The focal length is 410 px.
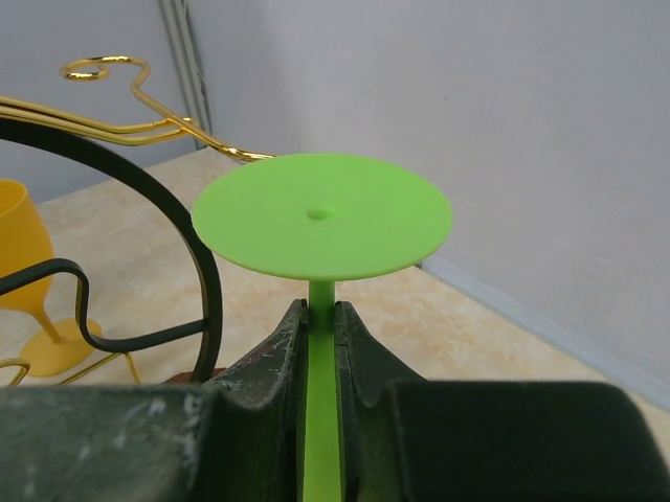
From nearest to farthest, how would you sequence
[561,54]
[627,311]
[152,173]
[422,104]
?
1. [561,54]
2. [627,311]
3. [422,104]
4. [152,173]

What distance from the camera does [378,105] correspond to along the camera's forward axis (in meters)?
0.475

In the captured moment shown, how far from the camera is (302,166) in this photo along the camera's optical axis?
0.136 m

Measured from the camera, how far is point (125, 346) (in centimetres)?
23.1

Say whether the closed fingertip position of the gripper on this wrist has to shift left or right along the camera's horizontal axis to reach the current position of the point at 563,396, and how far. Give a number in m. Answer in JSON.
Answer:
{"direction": "right", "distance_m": 0.023}

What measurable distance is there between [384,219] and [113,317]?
16.33 inches

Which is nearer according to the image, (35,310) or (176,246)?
(35,310)

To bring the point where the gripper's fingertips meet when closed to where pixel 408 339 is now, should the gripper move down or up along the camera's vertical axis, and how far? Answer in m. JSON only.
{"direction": "down", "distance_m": 0.063}

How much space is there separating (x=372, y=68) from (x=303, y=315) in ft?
1.326

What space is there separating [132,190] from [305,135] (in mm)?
300

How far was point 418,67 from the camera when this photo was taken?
1.355 ft

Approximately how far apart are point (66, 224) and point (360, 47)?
0.479 m

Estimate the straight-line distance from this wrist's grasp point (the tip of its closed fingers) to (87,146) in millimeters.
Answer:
122

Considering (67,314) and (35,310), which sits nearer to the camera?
(35,310)

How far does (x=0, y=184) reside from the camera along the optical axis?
0.338 m

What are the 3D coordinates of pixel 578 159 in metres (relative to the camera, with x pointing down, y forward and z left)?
(-0.078, 0.332, -0.199)

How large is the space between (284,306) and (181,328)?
0.625ft

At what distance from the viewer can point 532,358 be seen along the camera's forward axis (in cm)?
37.5

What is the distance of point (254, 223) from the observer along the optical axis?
0.369 ft

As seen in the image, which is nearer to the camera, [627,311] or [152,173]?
[627,311]

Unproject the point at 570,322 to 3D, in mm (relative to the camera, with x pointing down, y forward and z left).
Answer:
(66, 394, -227)

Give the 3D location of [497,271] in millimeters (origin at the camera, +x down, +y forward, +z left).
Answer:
(18, 439, -175)

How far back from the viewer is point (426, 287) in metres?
0.456

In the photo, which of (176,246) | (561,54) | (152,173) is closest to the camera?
(561,54)

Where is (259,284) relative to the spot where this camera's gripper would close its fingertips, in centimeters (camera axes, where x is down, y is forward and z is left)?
(1.5, 32.1, 8.3)

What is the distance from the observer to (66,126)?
165 millimetres

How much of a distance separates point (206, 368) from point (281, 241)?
20.5cm
